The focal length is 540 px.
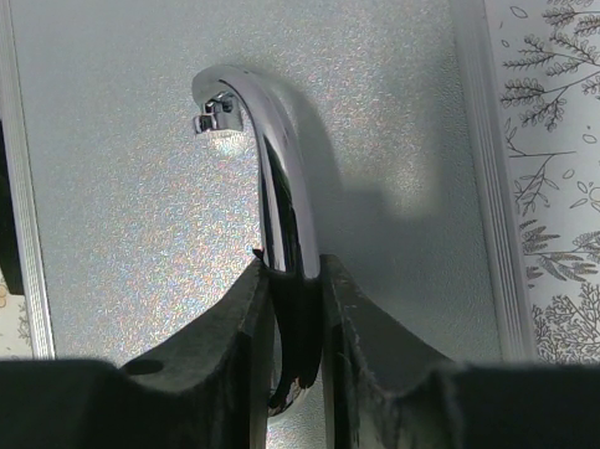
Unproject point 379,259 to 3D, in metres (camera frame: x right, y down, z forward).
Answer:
(0.021, 0.009, 0.143)

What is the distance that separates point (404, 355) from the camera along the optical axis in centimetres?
8.2

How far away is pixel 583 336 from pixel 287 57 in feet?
0.761

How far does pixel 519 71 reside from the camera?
0.284 meters

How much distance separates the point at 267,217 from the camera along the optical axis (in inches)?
5.07

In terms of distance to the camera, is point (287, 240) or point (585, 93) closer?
point (287, 240)

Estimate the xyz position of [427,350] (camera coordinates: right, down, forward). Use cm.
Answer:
(2.0, 1.9, 8.3)

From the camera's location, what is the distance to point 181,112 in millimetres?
155

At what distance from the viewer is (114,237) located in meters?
0.164

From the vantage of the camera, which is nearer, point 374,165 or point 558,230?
point 374,165

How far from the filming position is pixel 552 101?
28.0 cm

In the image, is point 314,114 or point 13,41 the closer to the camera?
point 314,114

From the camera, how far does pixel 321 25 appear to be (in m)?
0.143

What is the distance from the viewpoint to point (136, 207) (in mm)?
161

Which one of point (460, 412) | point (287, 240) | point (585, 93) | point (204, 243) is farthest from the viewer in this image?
point (585, 93)

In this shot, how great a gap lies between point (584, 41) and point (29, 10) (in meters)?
0.260

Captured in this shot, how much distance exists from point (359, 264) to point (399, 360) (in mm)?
66

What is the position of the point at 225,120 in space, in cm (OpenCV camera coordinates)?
(-2.0, -2.8, 14.5)

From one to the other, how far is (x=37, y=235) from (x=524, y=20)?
25.8 cm

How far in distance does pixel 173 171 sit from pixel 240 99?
33mm

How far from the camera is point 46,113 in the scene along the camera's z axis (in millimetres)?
169

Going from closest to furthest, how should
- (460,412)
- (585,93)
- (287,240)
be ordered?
(460,412), (287,240), (585,93)

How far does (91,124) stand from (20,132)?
1.10 inches
